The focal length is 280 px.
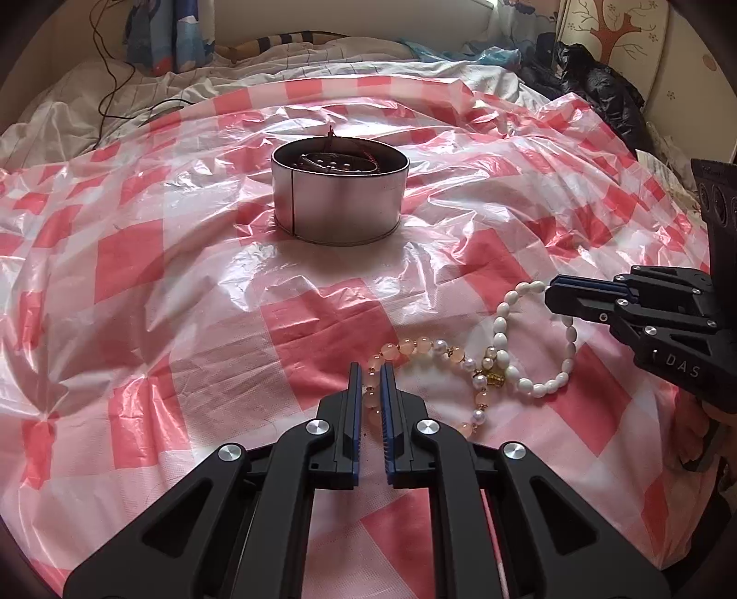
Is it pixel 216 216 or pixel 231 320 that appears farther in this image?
pixel 216 216

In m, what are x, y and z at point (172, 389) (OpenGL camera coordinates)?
(-0.098, -0.044, -0.114)

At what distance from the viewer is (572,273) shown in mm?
187

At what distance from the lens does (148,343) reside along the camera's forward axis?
127mm

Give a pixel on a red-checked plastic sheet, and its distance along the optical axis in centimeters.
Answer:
(184, 286), 14.2 centimeters

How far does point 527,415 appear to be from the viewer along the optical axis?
0.123 metres

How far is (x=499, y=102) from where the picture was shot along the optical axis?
49.0cm

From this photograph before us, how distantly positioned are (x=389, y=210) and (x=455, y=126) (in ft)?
1.218

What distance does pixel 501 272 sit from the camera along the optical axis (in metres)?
0.171

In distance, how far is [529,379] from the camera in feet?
0.433

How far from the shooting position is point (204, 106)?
30.9 cm

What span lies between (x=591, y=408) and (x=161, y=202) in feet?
1.058

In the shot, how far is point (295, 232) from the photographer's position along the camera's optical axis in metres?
0.183

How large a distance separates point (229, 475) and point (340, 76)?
1.641 feet

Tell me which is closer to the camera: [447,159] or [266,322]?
[266,322]

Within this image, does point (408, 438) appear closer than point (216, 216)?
Yes

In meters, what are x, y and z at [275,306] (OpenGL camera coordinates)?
(-0.046, -0.003, -0.139)

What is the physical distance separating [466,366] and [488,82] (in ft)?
2.801
